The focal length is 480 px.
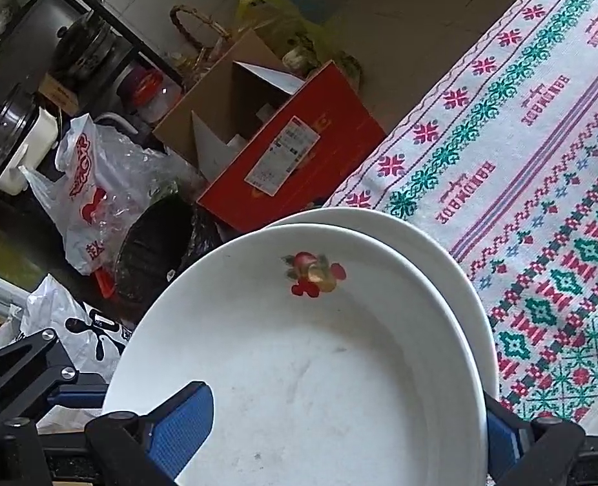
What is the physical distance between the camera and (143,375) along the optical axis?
19.4cm

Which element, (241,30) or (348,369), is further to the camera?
(241,30)

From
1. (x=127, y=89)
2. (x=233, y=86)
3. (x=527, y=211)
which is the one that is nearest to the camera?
(x=527, y=211)

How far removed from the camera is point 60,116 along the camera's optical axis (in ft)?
3.858

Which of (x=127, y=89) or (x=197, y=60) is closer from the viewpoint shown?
(x=197, y=60)

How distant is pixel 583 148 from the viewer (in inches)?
7.90

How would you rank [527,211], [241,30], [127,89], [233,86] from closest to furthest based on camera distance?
[527,211]
[233,86]
[241,30]
[127,89]

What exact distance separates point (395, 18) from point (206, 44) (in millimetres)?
581

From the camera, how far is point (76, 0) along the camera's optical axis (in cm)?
126.1

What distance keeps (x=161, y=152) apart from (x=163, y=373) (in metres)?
1.002

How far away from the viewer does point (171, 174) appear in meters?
1.070

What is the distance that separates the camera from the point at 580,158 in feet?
0.655

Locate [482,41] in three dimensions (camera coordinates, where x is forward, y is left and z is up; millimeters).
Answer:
(272, -114, 131)

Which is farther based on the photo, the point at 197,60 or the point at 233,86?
the point at 197,60

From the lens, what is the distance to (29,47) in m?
1.274

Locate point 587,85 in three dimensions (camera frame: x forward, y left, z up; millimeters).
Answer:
(213, -151, 87)

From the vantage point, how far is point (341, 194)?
276mm

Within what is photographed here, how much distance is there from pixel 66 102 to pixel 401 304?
1.346 m

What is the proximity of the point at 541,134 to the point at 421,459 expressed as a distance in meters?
0.174

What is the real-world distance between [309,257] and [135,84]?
1.383m

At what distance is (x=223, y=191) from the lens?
75.1cm

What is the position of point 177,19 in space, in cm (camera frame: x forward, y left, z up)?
(142.4, 40.3, 73.2)

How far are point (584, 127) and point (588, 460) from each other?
0.186 metres
